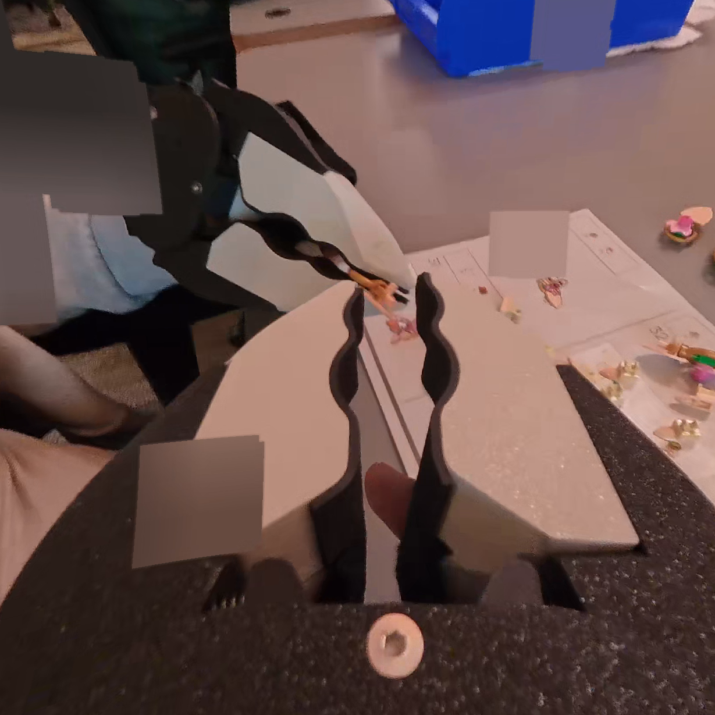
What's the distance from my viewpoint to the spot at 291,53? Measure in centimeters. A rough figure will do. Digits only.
54
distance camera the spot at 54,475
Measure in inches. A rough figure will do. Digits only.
10
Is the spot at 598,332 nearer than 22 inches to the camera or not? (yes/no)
Yes
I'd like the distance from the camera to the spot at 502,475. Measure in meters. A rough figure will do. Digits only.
0.07
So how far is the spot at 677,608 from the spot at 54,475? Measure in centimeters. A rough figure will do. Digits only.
29
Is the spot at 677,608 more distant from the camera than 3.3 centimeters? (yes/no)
Yes
